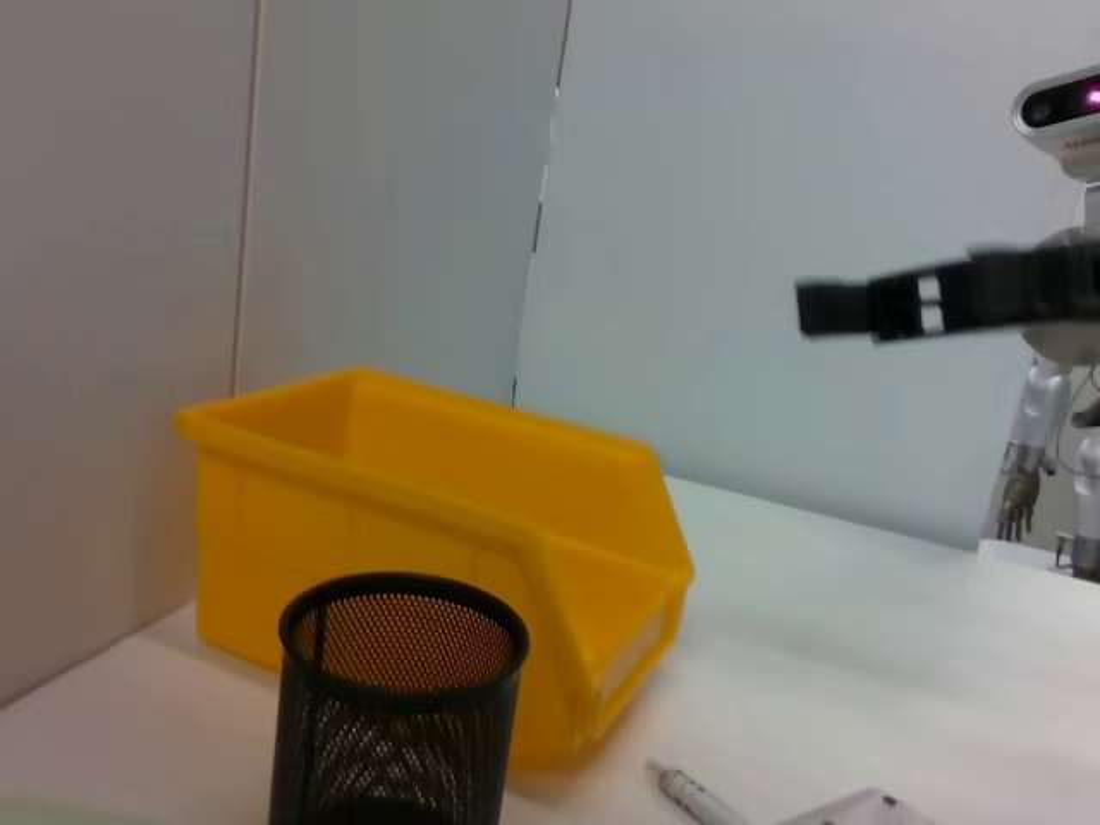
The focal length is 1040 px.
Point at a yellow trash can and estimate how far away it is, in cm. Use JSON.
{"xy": [432, 518], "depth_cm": 43.0}
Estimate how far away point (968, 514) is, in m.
0.810
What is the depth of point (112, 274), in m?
0.451
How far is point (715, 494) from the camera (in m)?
0.848
